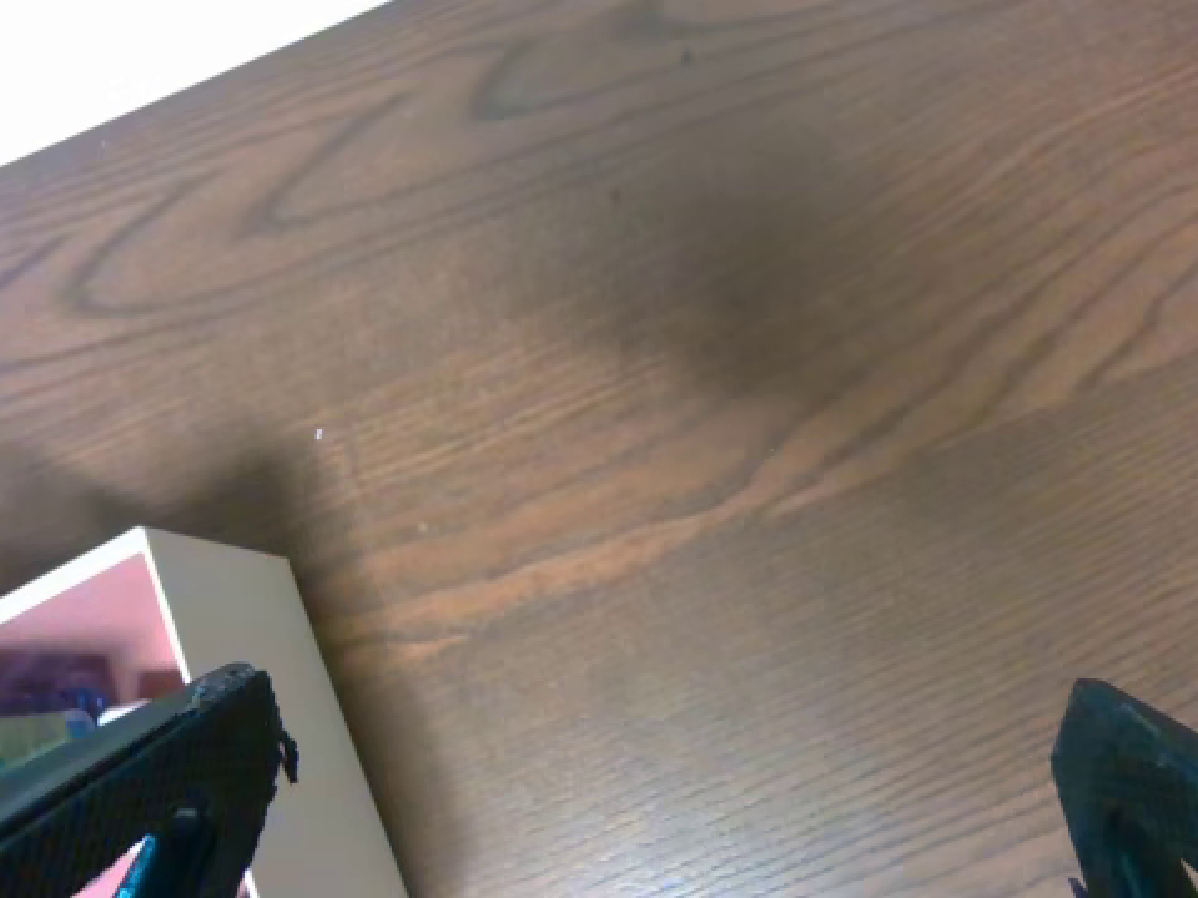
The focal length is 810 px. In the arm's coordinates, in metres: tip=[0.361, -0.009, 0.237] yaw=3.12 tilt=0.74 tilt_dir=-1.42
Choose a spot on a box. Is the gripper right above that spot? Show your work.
Box: at (168, 602)
Where the gripper would land: (749, 710)
Offset right in the image ≈ -0.193 m
Offset up in the image ≈ 0.033 m
Image right, in the arm's axes = (cos(yaw), sin(yaw)) = (cos(3.12), sin(3.12)) = (-1.000, 0.022)
Image up, in the arm's axes = (-sin(yaw), cos(yaw)) = (-0.022, -1.000)
Move = offset right * image right + offset up * image up = -0.193 * (-1.000, 0.022) + 0.033 * (-0.022, -1.000) = (0.192, -0.037) m
New position = tip + move = (0.361, -0.009) + (0.192, -0.037) = (0.553, -0.046) m
Length of the move = sqrt(0.192^2 + (-0.037)^2) = 0.196 m
Lined up (within 0.02 m)? 0.196 >= 0.02, so no
